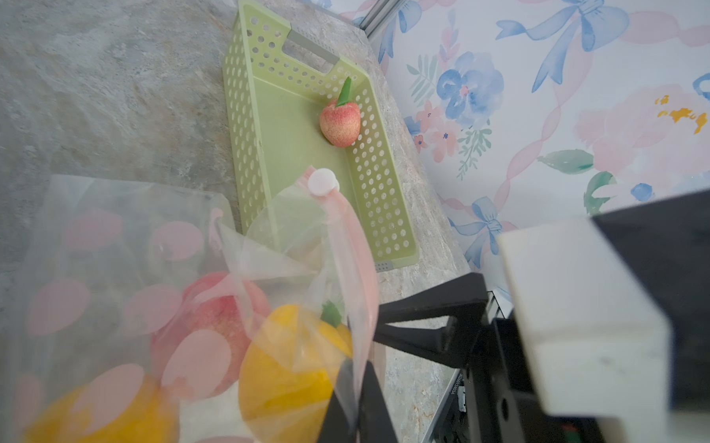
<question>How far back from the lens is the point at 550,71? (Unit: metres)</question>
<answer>0.514m.</answer>
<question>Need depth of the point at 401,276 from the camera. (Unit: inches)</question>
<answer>17.9in.</answer>
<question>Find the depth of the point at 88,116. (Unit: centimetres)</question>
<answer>22.9cm.</answer>
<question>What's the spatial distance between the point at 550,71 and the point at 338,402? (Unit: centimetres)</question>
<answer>66.9cm.</answer>
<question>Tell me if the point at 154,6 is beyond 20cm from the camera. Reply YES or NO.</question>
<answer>YES.</answer>
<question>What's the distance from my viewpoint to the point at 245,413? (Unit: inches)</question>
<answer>4.6in.</answer>
